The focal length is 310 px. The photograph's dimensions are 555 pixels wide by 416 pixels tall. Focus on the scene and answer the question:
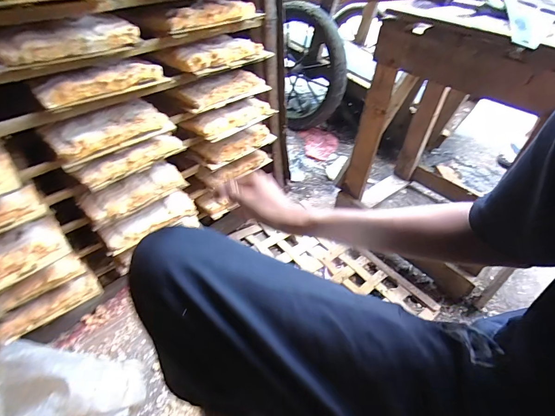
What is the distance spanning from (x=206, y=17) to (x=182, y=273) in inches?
21.47

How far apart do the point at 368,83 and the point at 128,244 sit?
4.009 feet

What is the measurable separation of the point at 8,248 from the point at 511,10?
1176 mm

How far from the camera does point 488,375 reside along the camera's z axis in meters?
0.292

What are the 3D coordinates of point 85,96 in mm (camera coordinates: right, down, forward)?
(-327, -189, 532)

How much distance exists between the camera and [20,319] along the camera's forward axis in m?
0.615

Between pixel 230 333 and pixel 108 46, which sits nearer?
pixel 230 333

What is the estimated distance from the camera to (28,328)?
62.5 centimetres

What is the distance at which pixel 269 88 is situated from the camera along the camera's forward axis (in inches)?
31.77

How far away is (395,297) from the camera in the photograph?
85.5 centimetres

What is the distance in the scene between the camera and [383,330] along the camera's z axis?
308mm

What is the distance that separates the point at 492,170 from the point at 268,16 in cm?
119.4

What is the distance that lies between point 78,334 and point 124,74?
0.604 metres

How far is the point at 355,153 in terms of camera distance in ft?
3.022

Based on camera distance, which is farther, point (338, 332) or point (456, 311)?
point (456, 311)

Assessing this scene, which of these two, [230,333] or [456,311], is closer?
[230,333]

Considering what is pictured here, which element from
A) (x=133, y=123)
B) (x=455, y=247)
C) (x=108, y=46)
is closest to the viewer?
(x=455, y=247)

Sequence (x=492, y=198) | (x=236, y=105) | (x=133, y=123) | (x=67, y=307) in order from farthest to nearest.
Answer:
(x=236, y=105) > (x=67, y=307) > (x=133, y=123) > (x=492, y=198)

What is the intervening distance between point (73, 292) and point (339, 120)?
1294 mm

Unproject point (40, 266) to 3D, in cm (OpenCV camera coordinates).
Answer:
(-43.8, 10.9, 57.8)

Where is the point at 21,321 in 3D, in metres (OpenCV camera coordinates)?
(-0.506, 0.224, 0.617)

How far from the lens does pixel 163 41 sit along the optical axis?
596mm

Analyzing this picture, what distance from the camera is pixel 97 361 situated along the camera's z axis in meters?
0.646
